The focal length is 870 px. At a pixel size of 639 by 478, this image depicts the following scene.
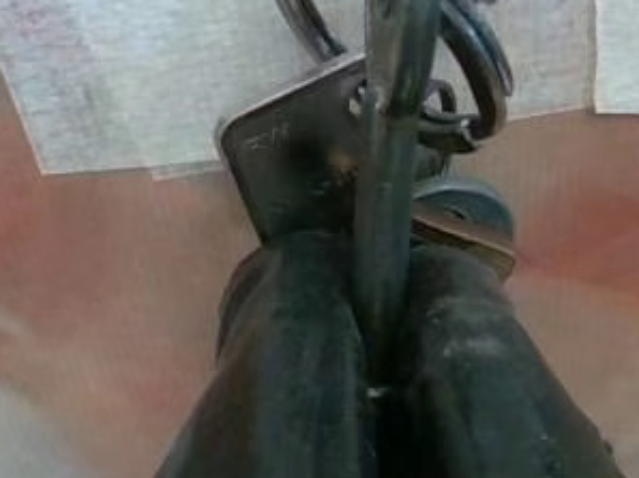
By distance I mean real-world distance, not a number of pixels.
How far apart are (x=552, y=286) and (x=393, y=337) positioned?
0.065m

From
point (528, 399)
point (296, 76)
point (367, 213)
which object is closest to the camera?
point (528, 399)

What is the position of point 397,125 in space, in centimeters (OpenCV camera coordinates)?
(0.8, -1.2, 8.8)

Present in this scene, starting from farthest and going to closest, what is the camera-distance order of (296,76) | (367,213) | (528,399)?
(296,76) → (367,213) → (528,399)

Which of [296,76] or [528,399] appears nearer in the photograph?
[528,399]

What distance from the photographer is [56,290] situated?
132 millimetres

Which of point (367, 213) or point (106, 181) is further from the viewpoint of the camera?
point (106, 181)

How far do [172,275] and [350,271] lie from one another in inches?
1.97

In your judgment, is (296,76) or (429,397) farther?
(296,76)

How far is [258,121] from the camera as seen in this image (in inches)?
4.27

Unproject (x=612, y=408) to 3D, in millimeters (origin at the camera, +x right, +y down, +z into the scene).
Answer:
(52, 30, 152)

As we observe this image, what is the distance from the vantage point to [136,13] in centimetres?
10.9

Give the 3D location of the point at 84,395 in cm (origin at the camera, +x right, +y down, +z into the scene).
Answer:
(-4.0, 2.6, 14.5)

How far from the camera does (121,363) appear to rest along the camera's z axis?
0.141 m

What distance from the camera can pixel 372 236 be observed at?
0.086 metres

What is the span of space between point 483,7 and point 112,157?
54 millimetres

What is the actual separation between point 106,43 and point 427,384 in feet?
0.221

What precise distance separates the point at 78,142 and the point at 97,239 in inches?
0.62

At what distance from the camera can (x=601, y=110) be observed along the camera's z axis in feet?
0.390

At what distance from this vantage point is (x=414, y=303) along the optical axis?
0.080m

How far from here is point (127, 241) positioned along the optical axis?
127 mm

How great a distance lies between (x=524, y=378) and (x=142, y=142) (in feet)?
0.227

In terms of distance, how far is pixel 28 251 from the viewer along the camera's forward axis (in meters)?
0.128
